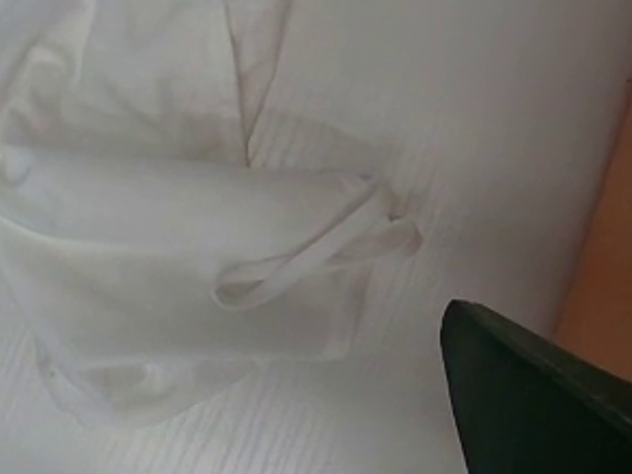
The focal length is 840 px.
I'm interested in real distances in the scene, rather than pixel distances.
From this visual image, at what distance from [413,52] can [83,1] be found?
0.140 m

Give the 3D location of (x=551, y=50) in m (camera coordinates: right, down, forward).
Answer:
(0.092, -0.074, 0.347)

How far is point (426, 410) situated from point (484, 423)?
0.217 m

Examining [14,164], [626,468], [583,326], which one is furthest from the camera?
[14,164]

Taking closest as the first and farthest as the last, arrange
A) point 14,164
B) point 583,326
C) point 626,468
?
point 626,468
point 583,326
point 14,164

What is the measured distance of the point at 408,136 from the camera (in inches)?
13.70

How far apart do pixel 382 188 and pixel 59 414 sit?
16.7 cm

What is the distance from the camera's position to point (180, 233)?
0.344m

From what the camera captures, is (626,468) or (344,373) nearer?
(626,468)

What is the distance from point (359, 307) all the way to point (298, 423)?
54 millimetres

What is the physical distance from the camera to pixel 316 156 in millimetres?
349

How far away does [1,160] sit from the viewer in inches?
13.06

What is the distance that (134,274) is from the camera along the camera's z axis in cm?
34.2

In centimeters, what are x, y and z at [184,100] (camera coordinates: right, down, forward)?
(-5.5, -5.7, 34.8)

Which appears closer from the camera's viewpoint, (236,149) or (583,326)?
(583,326)

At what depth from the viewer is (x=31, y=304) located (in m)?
0.329

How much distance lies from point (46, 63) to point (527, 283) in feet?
0.719

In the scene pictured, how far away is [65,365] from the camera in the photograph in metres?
0.321

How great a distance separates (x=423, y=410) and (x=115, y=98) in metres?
0.181

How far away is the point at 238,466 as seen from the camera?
1.146ft

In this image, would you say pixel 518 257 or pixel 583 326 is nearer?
pixel 583 326

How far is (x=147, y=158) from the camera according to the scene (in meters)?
0.344

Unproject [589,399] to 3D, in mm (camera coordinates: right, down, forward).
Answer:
(32, 19, 104)
